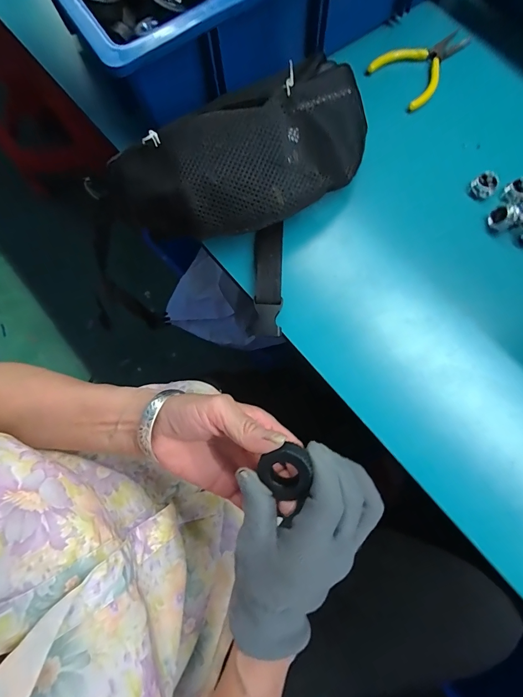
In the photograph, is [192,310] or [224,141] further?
[192,310]

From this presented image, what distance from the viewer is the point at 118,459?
1.161 feet

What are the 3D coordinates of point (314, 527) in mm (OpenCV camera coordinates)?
(33, 111, 209)

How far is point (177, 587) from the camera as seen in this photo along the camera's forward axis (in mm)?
290

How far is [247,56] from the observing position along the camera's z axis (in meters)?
0.337

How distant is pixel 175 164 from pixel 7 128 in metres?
1.471

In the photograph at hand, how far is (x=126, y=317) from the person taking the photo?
1.893 feet

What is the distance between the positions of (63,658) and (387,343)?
12.73 inches

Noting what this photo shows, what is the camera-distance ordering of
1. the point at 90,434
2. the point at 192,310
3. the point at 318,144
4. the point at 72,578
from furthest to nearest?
the point at 192,310
the point at 318,144
the point at 90,434
the point at 72,578

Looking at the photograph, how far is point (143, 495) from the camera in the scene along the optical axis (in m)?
0.325

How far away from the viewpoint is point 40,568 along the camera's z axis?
7.45 inches

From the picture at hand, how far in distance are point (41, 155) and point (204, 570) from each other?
5.389 ft

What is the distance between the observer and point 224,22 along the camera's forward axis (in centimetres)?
29.1

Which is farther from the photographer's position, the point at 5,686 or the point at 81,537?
the point at 81,537

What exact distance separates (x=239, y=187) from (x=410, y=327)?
0.210m

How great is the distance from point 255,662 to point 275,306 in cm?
27.6

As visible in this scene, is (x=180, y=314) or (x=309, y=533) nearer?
(x=309, y=533)

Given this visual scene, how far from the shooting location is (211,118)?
29.5 centimetres

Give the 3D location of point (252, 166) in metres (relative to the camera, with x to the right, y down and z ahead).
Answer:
(-0.008, -0.160, 0.297)

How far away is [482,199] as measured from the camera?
35.5 centimetres

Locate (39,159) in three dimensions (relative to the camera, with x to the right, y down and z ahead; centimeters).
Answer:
(-90.3, -76.8, 137.0)

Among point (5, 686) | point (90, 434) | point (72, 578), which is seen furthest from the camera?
point (90, 434)
